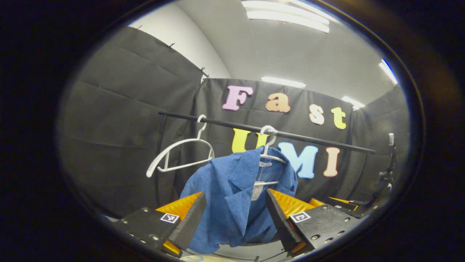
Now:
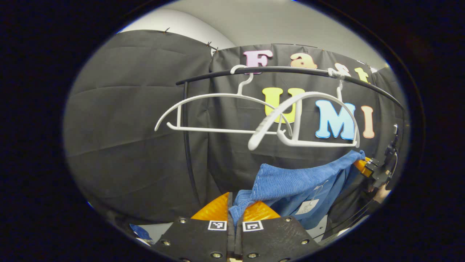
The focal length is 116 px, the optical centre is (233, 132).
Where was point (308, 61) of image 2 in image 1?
[283, 102]
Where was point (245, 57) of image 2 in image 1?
[227, 91]
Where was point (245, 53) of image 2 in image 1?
[229, 87]
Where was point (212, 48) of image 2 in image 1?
[203, 75]
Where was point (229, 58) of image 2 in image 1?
[214, 89]
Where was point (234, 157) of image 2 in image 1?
hidden
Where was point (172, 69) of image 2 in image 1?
[162, 90]
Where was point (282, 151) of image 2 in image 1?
hidden
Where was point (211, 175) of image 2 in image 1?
[174, 191]
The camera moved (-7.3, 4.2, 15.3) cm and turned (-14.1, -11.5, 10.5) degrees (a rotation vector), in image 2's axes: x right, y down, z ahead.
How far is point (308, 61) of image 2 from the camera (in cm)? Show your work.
Match in image 1: (283, 102)
Lens distortion: too large to triangulate
Depth ≈ 72.0 cm
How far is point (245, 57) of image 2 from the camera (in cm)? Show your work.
Match in image 1: (227, 91)
Lens distortion: too large to triangulate
Depth ≈ 95.3 cm
